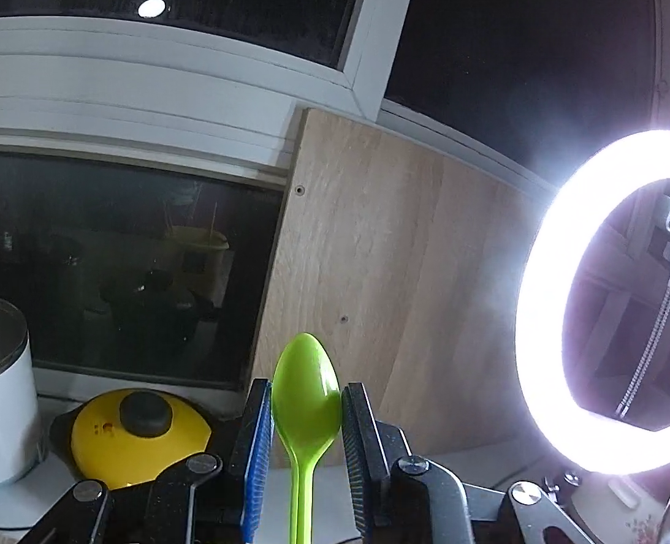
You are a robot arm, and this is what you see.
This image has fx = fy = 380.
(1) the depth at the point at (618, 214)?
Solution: 18.8 cm
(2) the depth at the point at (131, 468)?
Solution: 24.5 cm
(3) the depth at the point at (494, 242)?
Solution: 46.3 cm
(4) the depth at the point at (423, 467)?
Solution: 7.4 cm
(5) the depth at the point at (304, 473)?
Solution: 10.1 cm
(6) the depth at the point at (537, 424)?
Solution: 22.5 cm
